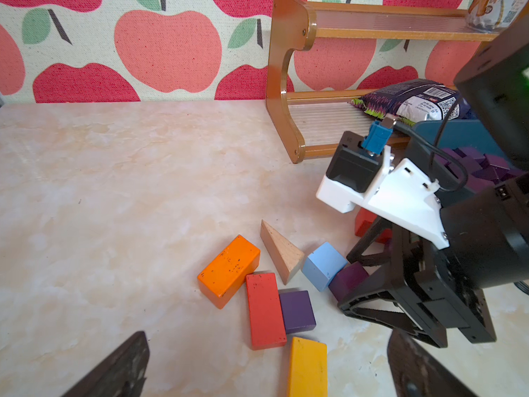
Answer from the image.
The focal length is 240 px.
**Question:** When the yellow block at (308, 377) is moved to the orange block at (221, 277), does it go right or left in the photo?
A: left
B: right
**Answer:** A

**Question:** Is the light blue cube at (324, 261) or the red block at (268, 332) located closer to the gripper's fingertips?
A: the red block
B: the light blue cube
**Answer:** A

**Question:** Is the yellow block at (308, 377) down or up from the light blue cube at (324, 261) as it appears in the image?
A: down
B: up
**Answer:** A

